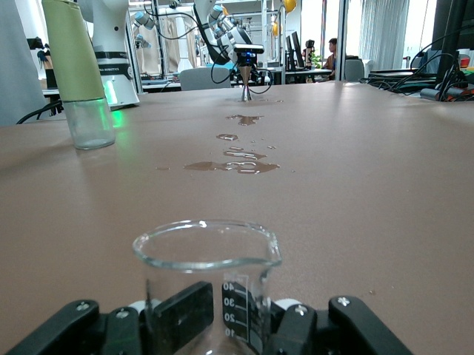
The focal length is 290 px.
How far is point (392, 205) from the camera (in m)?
0.26
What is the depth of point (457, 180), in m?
0.30
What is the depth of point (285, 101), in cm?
94.5
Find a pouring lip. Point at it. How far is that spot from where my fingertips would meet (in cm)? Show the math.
Where the fingertips would meet: at (219, 282), depth ≈ 16.4 cm
Pouring lip: at (196, 265), depth ≈ 9.8 cm
Forward = object depth - fingertip depth = 9.8 - 16.4 = -6.6 cm
Right of the fingertips ≈ -0.4 cm
Down from the fingertips ≈ -3.0 cm
Distance = √(forward² + right² + down²) = √((-6.6)² + (-0.4)² + (-3.0)²) = 7.3 cm
